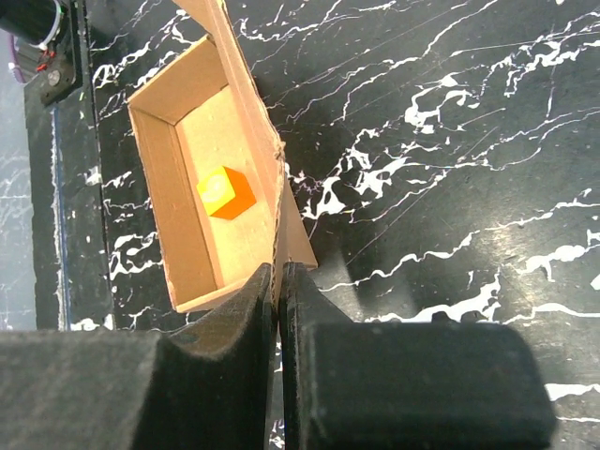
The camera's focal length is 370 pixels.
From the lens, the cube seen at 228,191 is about 271 mm away.
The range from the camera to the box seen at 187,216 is 302 mm.
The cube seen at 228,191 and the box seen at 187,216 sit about 53 mm from each other.
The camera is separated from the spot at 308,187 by 278 mm.
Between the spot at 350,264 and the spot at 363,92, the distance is 125 mm.
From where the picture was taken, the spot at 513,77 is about 225 mm away.
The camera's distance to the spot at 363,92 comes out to 268 mm.
